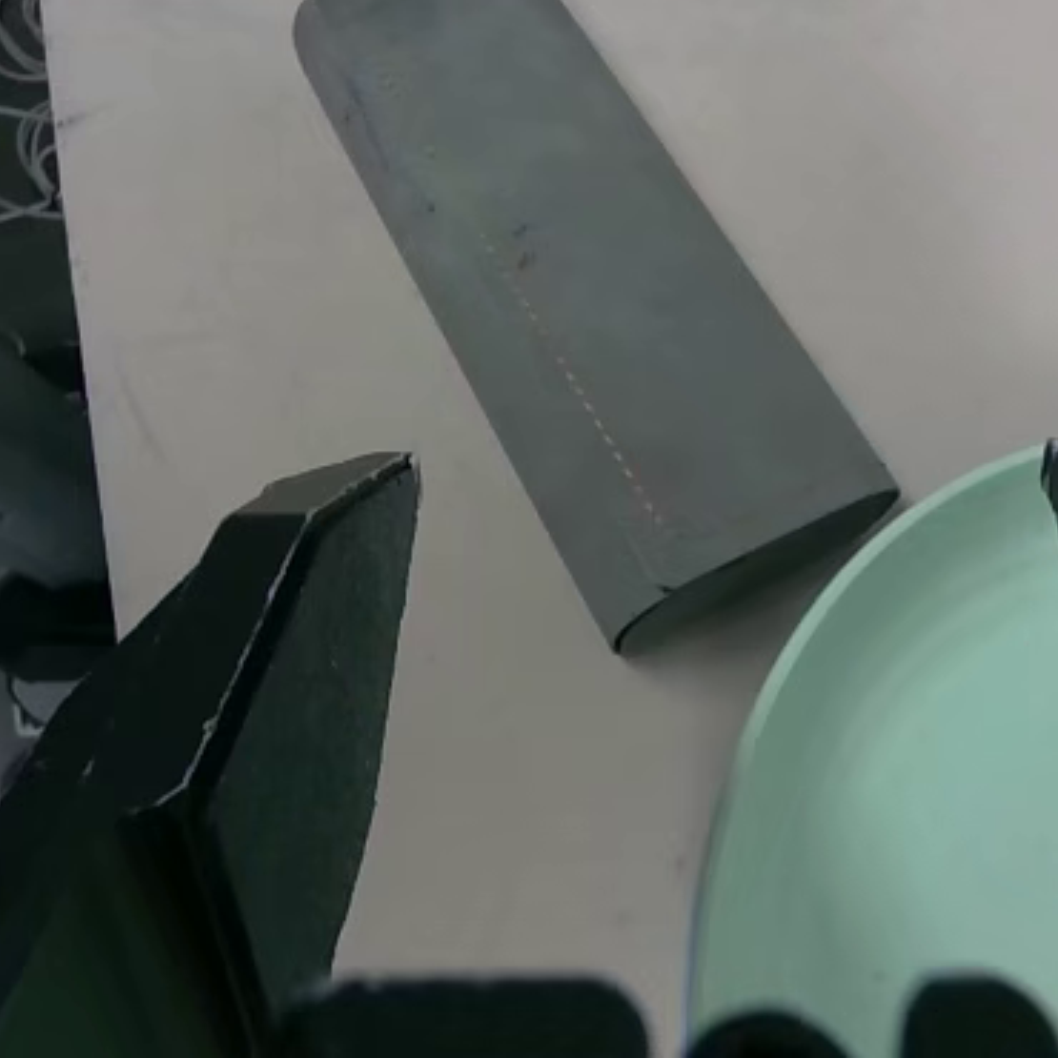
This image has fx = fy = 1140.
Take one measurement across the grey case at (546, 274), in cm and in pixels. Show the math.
Real size: about 6.2 cm
Opposite edges: (444, 329), (697, 195)
Size in pixels = sqrt((697 - 444)^2 + (329 - 195)^2) = 286 px
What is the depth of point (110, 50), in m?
0.270
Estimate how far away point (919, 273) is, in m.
0.262
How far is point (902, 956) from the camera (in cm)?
17.7
